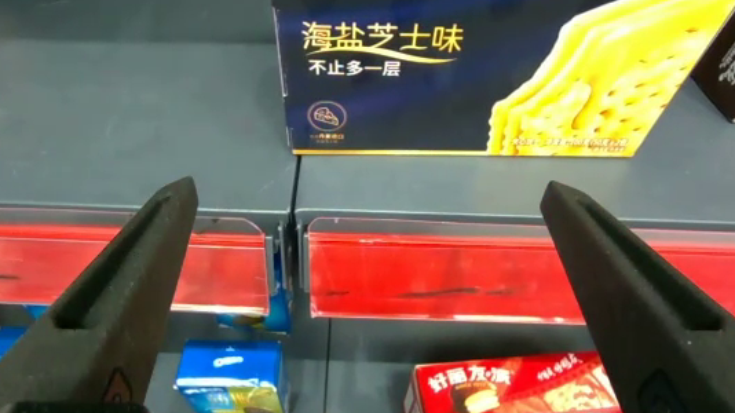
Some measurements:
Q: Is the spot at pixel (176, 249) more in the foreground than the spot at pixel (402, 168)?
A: Yes.
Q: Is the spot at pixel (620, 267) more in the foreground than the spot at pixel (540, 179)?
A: Yes.
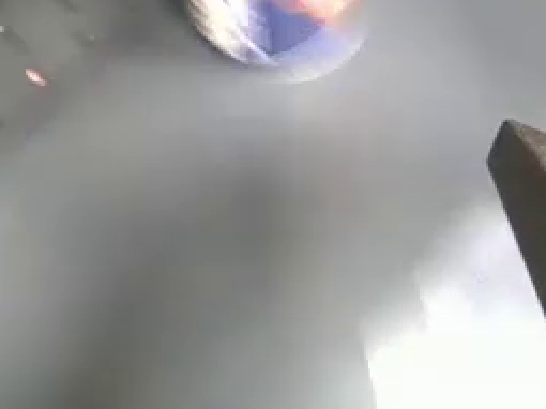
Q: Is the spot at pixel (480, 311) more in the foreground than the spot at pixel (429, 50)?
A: Yes.
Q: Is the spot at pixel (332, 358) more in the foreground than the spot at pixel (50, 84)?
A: Yes.
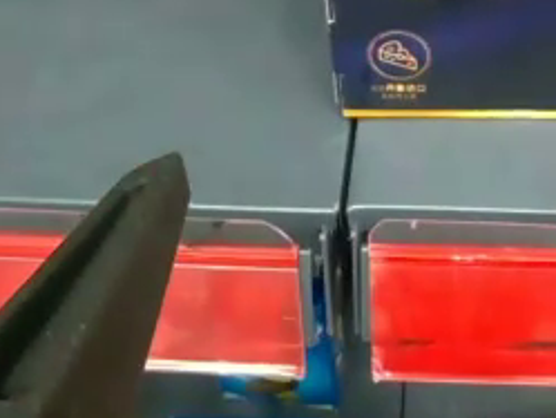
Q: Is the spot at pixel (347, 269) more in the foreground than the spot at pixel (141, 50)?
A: Yes.
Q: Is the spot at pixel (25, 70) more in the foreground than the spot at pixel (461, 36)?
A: No.
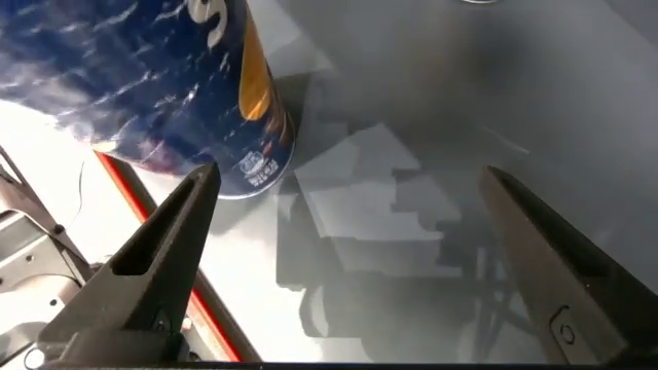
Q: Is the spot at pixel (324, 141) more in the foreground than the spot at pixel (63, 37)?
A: No.
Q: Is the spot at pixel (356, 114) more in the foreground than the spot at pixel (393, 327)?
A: No.
